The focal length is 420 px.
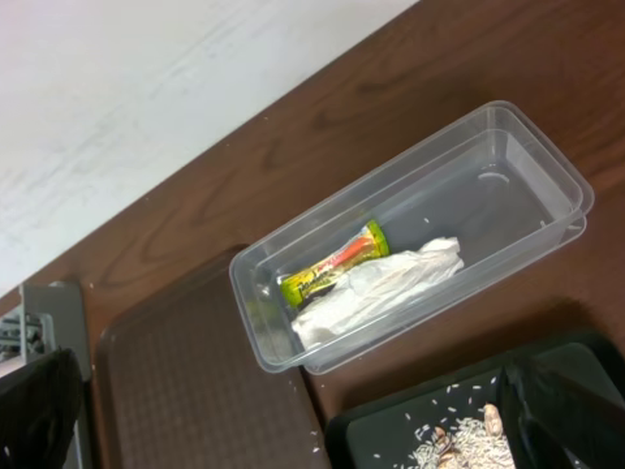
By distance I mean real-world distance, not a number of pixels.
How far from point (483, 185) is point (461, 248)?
0.074m

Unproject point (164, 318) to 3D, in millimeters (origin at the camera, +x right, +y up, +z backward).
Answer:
(-210, -119, -586)

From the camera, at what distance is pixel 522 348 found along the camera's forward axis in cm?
40.8

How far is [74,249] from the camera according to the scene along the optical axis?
0.713 metres

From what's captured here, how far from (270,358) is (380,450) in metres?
0.146

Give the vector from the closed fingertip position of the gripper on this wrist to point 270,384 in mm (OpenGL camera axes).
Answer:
(-44, -143, -401)

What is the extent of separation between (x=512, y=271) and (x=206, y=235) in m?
0.394

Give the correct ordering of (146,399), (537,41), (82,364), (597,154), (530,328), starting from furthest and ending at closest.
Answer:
(82,364)
(146,399)
(537,41)
(597,154)
(530,328)

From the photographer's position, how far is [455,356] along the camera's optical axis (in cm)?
43.2

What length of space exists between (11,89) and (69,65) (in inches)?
2.89

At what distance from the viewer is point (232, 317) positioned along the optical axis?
1.786 feet

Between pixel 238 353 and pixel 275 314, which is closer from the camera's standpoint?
pixel 275 314

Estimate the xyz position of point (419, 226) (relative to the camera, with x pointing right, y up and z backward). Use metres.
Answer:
(0.120, 0.010, -0.484)

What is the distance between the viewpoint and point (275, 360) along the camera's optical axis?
41.4 cm

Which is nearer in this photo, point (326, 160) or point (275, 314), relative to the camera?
point (275, 314)

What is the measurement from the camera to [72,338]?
0.614 meters

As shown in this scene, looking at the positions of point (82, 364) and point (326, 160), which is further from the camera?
point (82, 364)

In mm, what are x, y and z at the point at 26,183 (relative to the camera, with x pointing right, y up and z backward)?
(-408, 74, -573)

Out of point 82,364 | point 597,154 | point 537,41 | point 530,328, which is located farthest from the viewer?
point 82,364

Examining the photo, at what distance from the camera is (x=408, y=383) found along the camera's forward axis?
44.0cm

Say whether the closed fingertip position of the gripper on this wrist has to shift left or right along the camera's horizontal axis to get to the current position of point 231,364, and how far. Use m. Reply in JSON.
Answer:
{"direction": "left", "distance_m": 0.096}

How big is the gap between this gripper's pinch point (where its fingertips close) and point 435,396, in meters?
0.373

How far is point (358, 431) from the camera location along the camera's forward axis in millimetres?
440

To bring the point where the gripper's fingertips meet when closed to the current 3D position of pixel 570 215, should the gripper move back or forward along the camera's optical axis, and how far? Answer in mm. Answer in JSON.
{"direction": "forward", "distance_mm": 258}

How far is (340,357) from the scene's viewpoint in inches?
18.57

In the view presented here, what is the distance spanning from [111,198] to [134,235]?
0.071 meters

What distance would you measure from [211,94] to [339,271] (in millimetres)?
307
